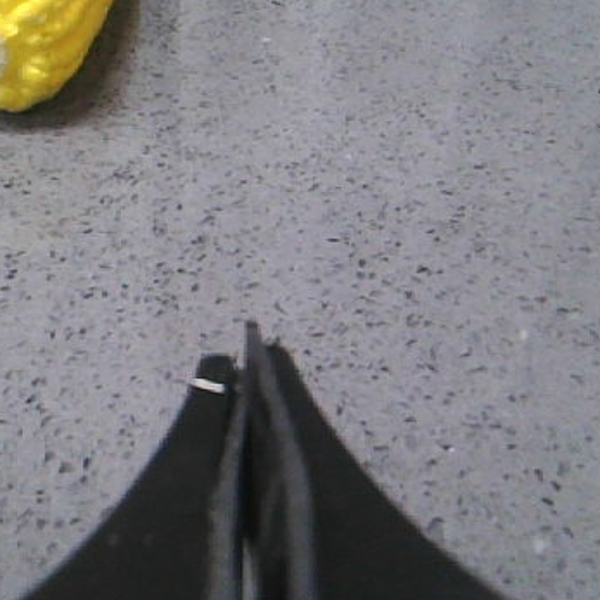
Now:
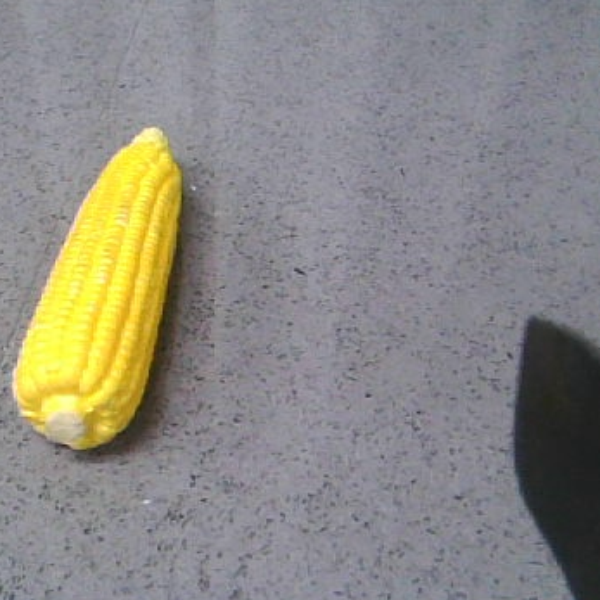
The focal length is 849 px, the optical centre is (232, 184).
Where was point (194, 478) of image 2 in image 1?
[148, 147]
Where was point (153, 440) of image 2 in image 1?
[97, 118]
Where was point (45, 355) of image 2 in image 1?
out of view
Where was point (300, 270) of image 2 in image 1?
[278, 2]
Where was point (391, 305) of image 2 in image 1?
[387, 27]
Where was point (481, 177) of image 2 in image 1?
out of view
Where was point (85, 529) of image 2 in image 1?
[6, 185]
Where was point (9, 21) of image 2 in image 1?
out of view
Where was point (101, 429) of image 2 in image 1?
[28, 72]
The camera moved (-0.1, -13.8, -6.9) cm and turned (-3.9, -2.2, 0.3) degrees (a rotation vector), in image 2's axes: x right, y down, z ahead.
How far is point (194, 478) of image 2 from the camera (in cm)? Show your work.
Same point in image 1: (148, 147)
Lens distortion: small
With the camera's turn undone = (148, 147) rotated by (3.9, 2.2, -0.3) degrees = (180, 89)
Shift in y = 89 - 478 = -389 px
Pixels from centre = 89 - 184 = -95 px
Depth = (focal length * move down - pixels from centre * move ahead) / shift = (849 * (-13.8) - (-95) * (-6.9)) / (-389) = (-11716.2 - 655.5) / (-389) = -12371.7 / (-389) = 31.8 cm
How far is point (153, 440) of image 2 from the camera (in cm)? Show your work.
Same point in image 1: (97, 118)
Lens distortion: small
With the camera's turn undone = (97, 118) rotated by (3.9, 2.2, -0.3) degrees = (129, 61)
Shift in y = 61 - 440 = -379 px
Pixels from centre = 61 - 184 = -123 px
Depth = (focal length * move down - pixels from centre * move ahead) / shift = (849 * (-13.8) - (-123) * (-6.9)) / (-379) = (-11716.2 - 848.7) / (-379) = -12564.9 / (-379) = 33.2 cm
